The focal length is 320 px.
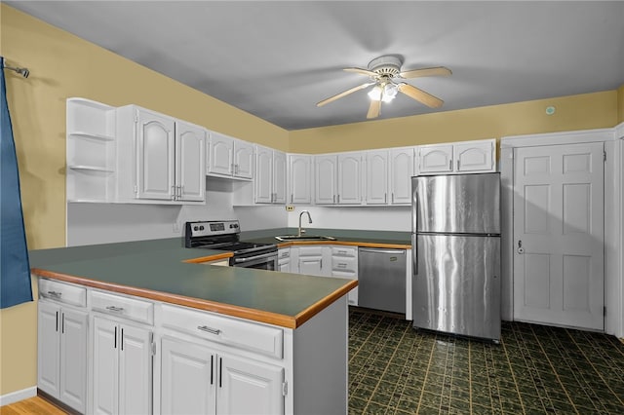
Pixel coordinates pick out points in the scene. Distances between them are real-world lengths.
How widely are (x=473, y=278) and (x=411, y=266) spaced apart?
0.64m

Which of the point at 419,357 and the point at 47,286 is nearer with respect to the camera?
the point at 47,286

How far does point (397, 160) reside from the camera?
13.6 ft

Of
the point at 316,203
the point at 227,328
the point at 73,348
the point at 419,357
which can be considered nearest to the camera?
the point at 227,328

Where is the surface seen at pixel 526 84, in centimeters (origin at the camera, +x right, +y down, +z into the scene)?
(219, -125, 322)

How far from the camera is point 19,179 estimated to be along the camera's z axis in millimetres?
2037

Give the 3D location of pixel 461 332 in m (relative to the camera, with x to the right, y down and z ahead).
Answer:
(1.52, 1.28, 3.23)

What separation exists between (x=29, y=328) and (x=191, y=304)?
1.58m

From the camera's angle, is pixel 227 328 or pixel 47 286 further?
pixel 47 286

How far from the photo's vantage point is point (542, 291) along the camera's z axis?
3.68 m

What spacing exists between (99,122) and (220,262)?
145cm

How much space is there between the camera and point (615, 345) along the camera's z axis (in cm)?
311

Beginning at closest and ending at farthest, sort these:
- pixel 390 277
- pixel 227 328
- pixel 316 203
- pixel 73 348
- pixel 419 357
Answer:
pixel 227 328
pixel 73 348
pixel 419 357
pixel 390 277
pixel 316 203

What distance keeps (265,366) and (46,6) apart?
2.56m

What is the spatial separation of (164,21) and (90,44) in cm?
75

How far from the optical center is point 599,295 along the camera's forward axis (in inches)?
136

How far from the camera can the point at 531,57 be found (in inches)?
105

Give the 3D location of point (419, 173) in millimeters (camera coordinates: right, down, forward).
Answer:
(1356, -423, 3988)

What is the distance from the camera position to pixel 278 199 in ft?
14.3

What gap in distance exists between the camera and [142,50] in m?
2.54

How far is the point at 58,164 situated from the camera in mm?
2258

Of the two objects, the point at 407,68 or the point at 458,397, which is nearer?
the point at 458,397

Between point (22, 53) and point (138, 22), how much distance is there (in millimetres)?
758
